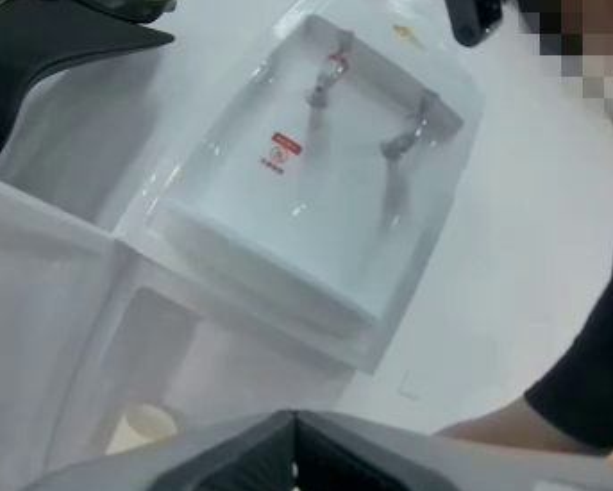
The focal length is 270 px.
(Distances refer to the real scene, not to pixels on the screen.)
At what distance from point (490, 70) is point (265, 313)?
58.04 inches

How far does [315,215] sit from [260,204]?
0.06 m

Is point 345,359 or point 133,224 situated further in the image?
point 345,359

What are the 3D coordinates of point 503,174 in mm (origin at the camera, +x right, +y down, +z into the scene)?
(752, -290, 925)

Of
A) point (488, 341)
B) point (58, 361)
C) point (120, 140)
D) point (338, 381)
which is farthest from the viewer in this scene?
point (488, 341)

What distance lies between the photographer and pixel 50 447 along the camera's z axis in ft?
0.59

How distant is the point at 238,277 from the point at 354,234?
0.13 meters

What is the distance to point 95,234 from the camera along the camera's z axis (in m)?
0.19

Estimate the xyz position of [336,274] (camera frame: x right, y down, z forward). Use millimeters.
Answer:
(31, 29, 273)

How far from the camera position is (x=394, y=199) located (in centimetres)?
30.3

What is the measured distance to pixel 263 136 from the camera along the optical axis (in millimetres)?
274

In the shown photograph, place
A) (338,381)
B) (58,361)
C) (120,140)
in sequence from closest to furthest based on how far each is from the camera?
1. (58,361)
2. (338,381)
3. (120,140)

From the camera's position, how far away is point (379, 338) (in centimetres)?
26.0

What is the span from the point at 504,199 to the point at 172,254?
3.673ft

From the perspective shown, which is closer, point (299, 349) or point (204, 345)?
point (299, 349)

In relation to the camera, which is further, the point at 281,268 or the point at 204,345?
the point at 204,345

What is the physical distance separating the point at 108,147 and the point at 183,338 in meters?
0.67

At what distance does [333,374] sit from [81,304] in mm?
272

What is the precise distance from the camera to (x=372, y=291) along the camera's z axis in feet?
0.90

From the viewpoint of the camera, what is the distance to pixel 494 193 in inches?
35.23

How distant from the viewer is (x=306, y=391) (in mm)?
289

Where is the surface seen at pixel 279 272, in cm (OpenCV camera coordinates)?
(-2.2, 2.3, 22.5)

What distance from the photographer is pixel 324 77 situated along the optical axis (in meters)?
0.25
